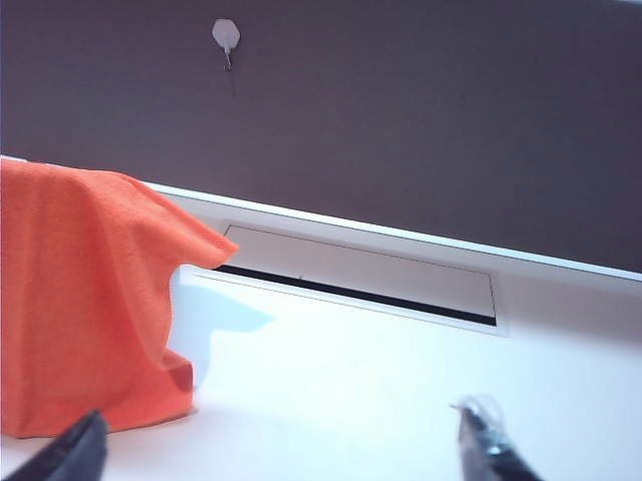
does pixel (245,201) exceed 40 cm in distance from the camera
(yes/no)
yes
Has pixel (229,205) got more than 91 cm of space between it and the camera? (yes/no)
no
How much distance separates the camera from pixel (617,341)? Reply in plain English.
Seen from the camera, pixel (617,341) lies at a depth of 56.9 cm.
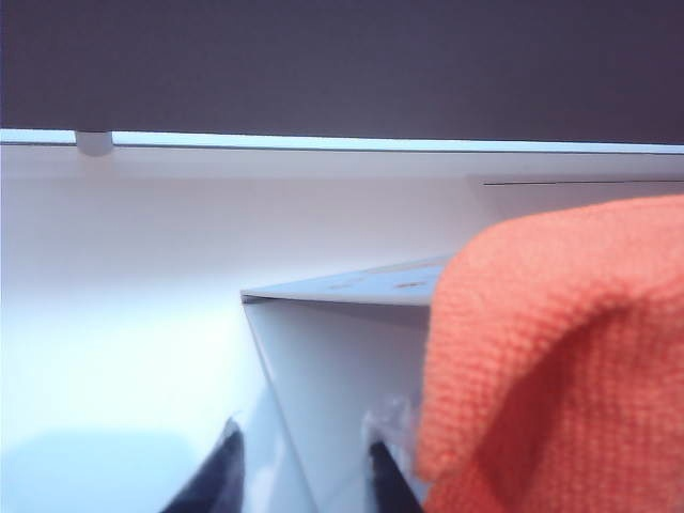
does pixel (388,270) exceed 79 cm in distance from the camera
(yes/no)
no
Has pixel (75,203) got more than 80 cm of space between it and the camera? (yes/no)
no
How much distance separates the camera from pixel (176,331)? Reply in plain English.
Seen from the camera, pixel (176,331) lies at a depth of 28.3 cm.
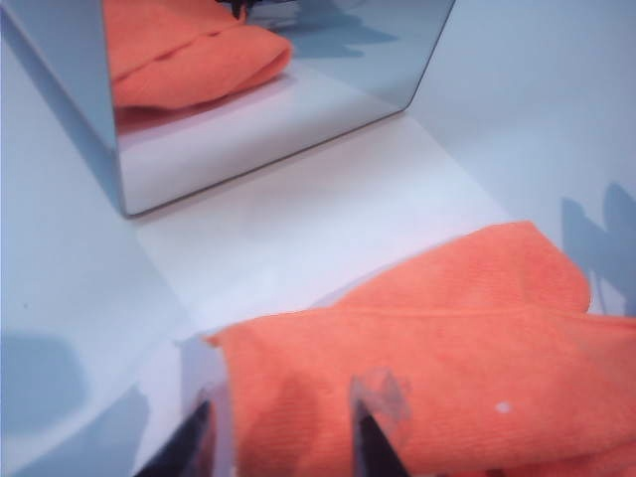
does pixel (393,57) exceed 39 cm in distance from the camera
(yes/no)
no
Has pixel (196,322) got more than 10 cm of space between it and the camera? (yes/no)
yes
How much distance separates the camera from pixel (223,222)? Reply in plain English.
Seen from the camera, pixel (223,222) lies at a depth of 20.5 cm.
